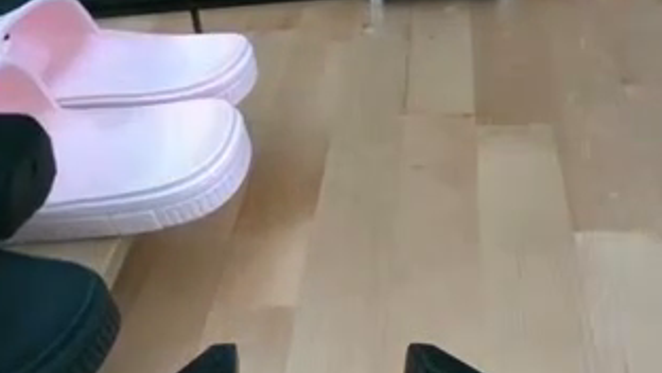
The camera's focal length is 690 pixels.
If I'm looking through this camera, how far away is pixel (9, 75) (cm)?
That's 38.7 cm.
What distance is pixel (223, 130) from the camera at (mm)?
Roughly 360 mm.
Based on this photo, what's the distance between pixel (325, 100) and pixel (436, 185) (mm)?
My estimate is 132 mm.
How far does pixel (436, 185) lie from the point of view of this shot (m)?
Around 0.435 m.
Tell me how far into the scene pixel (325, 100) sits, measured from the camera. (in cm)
Its depth is about 52.8 cm.
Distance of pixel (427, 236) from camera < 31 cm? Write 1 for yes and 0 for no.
0
